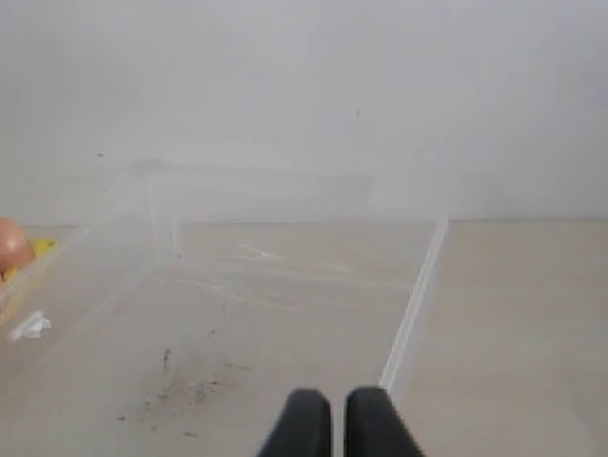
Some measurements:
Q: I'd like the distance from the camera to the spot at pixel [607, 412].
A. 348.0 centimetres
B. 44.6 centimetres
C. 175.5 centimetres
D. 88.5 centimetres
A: B.
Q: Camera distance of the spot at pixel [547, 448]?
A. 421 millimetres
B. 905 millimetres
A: A.
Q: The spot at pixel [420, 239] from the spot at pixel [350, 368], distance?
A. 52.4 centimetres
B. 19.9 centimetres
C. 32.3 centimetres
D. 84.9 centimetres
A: B.
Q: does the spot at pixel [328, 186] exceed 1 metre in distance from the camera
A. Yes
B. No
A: B.
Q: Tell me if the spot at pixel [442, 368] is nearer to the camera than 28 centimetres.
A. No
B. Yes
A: A.
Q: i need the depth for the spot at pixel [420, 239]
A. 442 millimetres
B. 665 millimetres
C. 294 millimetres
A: B.
